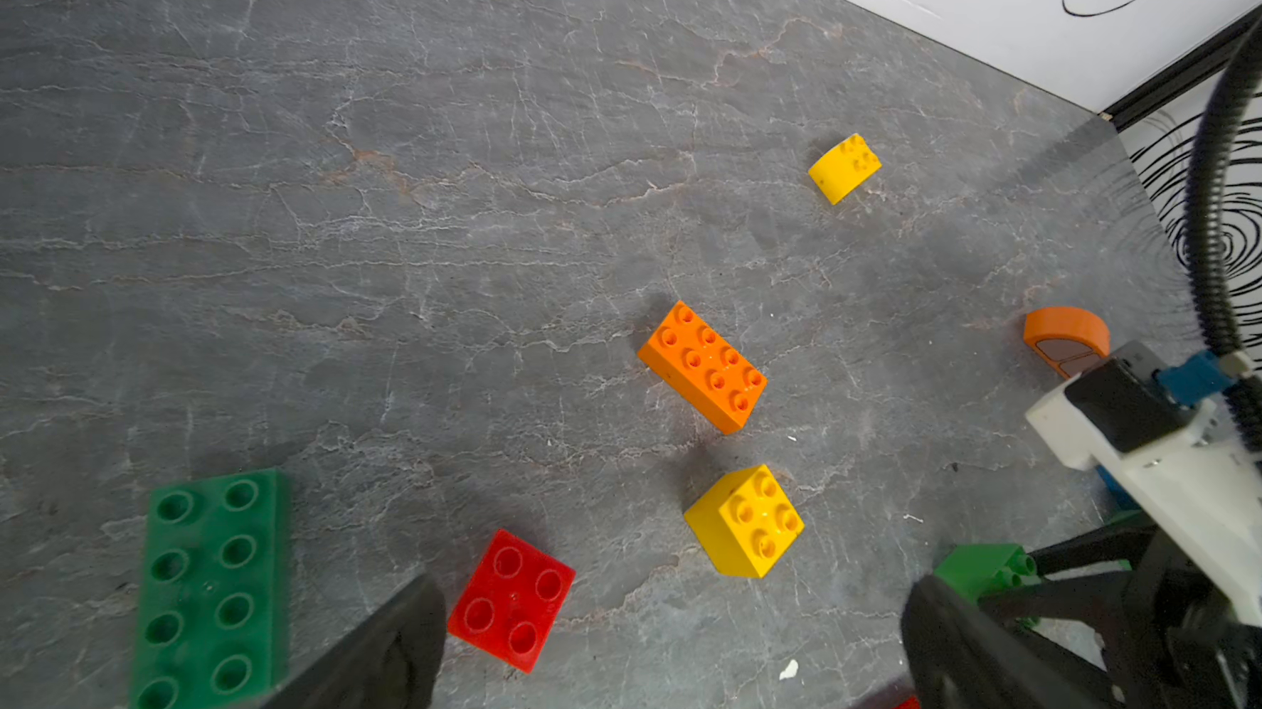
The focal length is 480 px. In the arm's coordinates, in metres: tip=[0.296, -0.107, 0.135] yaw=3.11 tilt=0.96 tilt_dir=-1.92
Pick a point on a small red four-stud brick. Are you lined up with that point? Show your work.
Small red four-stud brick: at (513, 598)
Where the gripper would land if lowered vertically: (576, 573)
Gap right in the image ≈ -0.021 m
Gap up in the image ≈ -0.007 m
Image right, in the arm's axes = (cos(yaw), sin(yaw)) = (cos(3.11), sin(3.11)) = (-1.000, 0.032)
Image up, in the arm's axes = (-sin(yaw), cos(yaw)) = (-0.032, -1.000)
Move = gap right × image right + gap up × image up = -0.021 × (-1.000, 0.032) + (-0.007) × (-0.032, -1.000) = (0.021, 0.006) m
Target = tip + move = (0.296, -0.107) + (0.021, 0.006) = (0.317, -0.101) m
Length of the move = √(0.021² + 0.006²) = 0.022 m
Lined up (within 0.02 m)? 0.022 ≥ 0.02, so no
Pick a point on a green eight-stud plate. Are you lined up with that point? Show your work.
Green eight-stud plate: at (211, 591)
Where the gripper would land if lowered vertically: (576, 573)
Gap right in the image ≈ -0.107 m
Gap up in the image ≈ -0.003 m
Image right, in the arm's axes = (cos(yaw), sin(yaw)) = (cos(3.11), sin(3.11)) = (-1.000, 0.032)
Image up, in the arm's axes = (-sin(yaw), cos(yaw)) = (-0.032, -1.000)
Move = gap right × image right + gap up × image up = -0.107 × (-1.000, 0.032) + (-0.003) × (-0.032, -1.000) = (0.107, 0.000) m
Target = tip + move = (0.296, -0.107) + (0.107, 0.000) = (0.403, -0.107) m
Length of the move = √(0.107² + 0.000²) = 0.107 m
Lined up (within 0.02 m)? 0.107 ≥ 0.02, so no
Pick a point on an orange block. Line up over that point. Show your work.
Orange block: at (702, 367)
Where the gripper would land if lowered vertically: (576, 573)
Gap right in the image ≈ 0.061 m
Gap up in the image ≈ 0.086 m
Image right, in the arm's axes = (cos(yaw), sin(yaw)) = (cos(3.11), sin(3.11)) = (-1.000, 0.032)
Image up, in the arm's axes = (-sin(yaw), cos(yaw)) = (-0.032, -1.000)
Move = gap right × image right + gap up × image up = 0.061 × (-1.000, 0.032) + 0.086 × (-0.032, -1.000) = (-0.064, -0.084) m
Target = tip + move = (0.296, -0.107) + (-0.064, -0.084) = (0.232, -0.191) m
Length of the move = √((-0.064)² + (-0.084)²) = 0.106 m
Lined up before moving (within 0.02 m)? 0.106 ≥ 0.02, so no
